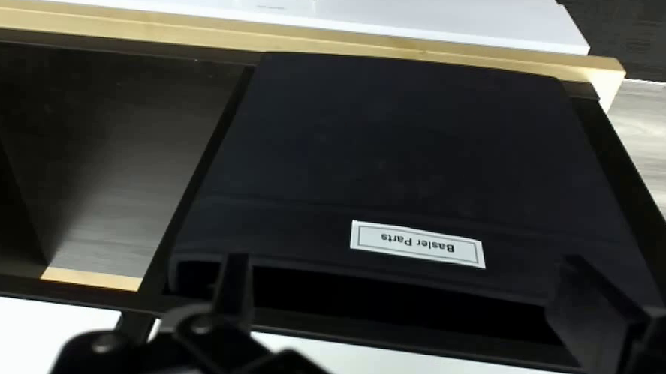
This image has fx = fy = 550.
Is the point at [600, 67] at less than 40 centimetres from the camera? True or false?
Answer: False
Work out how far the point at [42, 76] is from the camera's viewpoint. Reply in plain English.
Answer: From where the picture was taken, the point at [42, 76] is about 64.4 centimetres away.
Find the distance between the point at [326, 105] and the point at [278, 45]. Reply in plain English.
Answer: distance from the point at [326, 105] to the point at [278, 45] is roughly 16.0 centimetres
